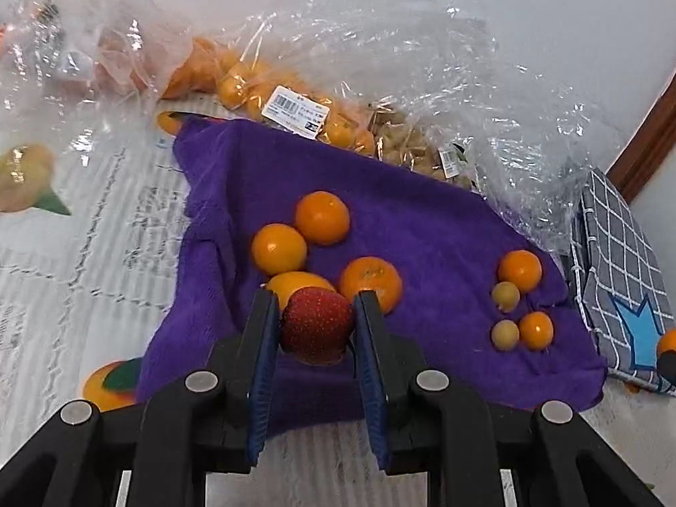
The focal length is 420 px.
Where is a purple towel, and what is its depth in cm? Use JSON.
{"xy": [247, 171], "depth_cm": 31.3}
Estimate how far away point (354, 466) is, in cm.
19.2
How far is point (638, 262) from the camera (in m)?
0.458
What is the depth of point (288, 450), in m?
0.187
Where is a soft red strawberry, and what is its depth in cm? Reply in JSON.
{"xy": [319, 317], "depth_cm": 10.9}
